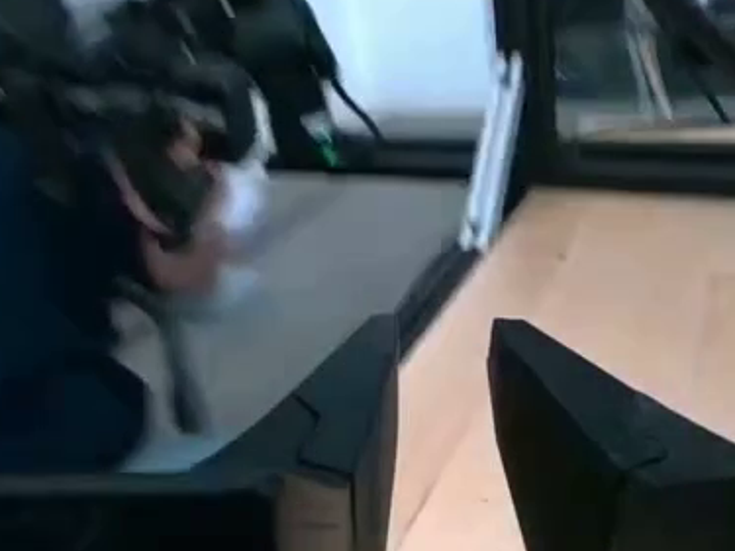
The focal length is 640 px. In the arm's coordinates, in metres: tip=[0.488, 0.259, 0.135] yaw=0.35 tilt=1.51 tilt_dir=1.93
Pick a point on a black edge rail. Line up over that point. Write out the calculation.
Black edge rail: pixel (692, 171)
Going straight down, the gripper lands: below the picture
Error right in the picture: about 0.198 m
Error up in the picture: about 0.352 m
Picture right, in the arm's axes = (cos(yaw), sin(yaw)) = (cos(0.35), sin(0.35)) = (0.939, 0.343)
Picture up, in the arm's axes = (-sin(yaw), cos(yaw)) = (-0.343, 0.939)
Move = error right * picture right + error up * picture up = 0.198 * (0.939, 0.343) + 0.352 * (-0.343, 0.939) = (0.065, 0.398) m
Target = tip + move = (0.488, 0.259) + (0.065, 0.398) = (0.553, 0.657) m
Distance to move = sqrt(0.065^2 + 0.398^2) = 0.403 m
Lined up before the move (within 0.02 m)? 0.403 >= 0.02, so no
